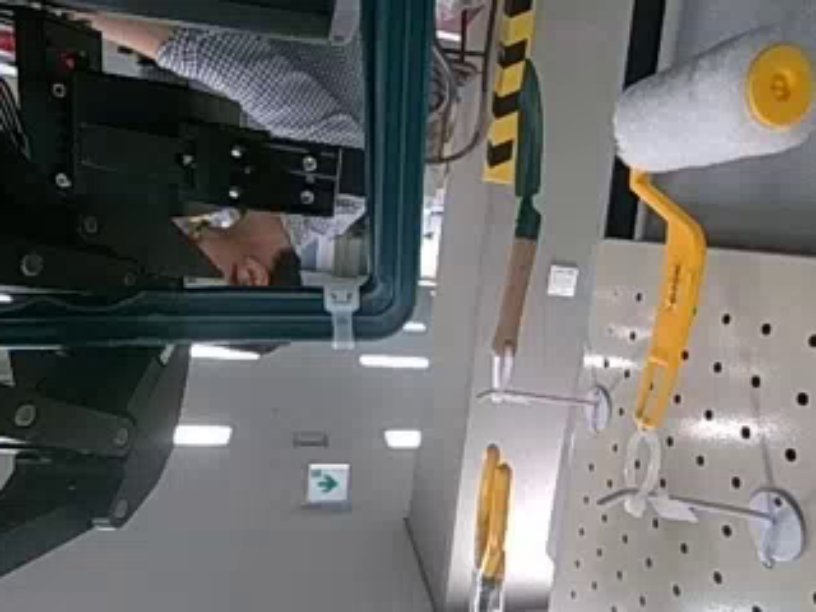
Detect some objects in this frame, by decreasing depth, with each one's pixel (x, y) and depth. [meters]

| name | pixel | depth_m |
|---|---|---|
| ceiling light | [368, 360] | 4.271 |
| ceiling light | [396, 437] | 4.032 |
| ceiling light | [223, 437] | 3.809 |
| green exit sign | [327, 485] | 3.784 |
| metal pegboard hook | [597, 406] | 0.443 |
| yellow handled tool | [495, 483] | 0.414 |
| metal pegboard hook | [773, 518] | 0.276 |

